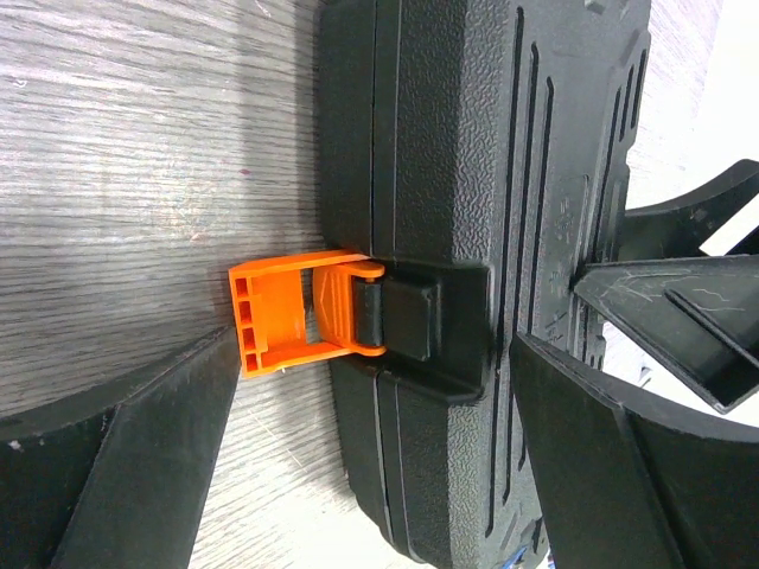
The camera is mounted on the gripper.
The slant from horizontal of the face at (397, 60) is 81 degrees.
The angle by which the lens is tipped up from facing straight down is 49 degrees.
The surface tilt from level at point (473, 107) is 36 degrees.
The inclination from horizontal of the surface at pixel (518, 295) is 4 degrees.
